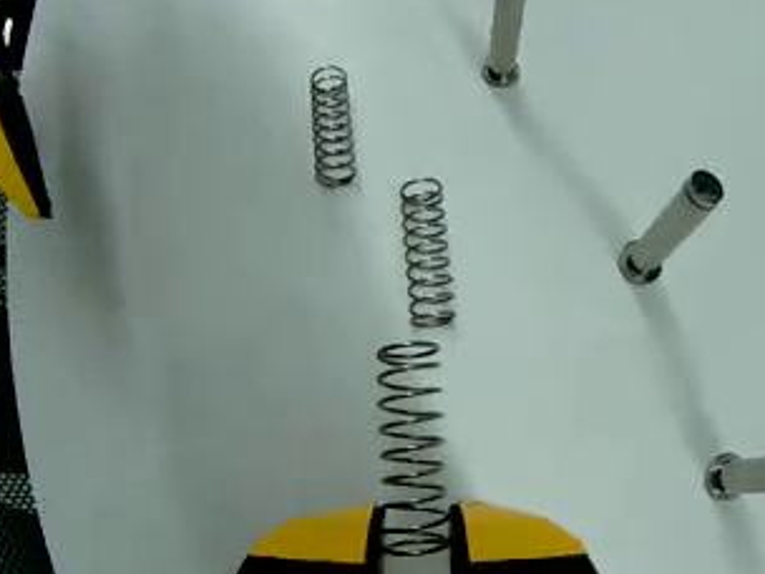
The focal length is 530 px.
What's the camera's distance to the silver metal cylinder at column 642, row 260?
about 17.1 cm

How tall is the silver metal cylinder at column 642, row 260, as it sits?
about 5.7 cm

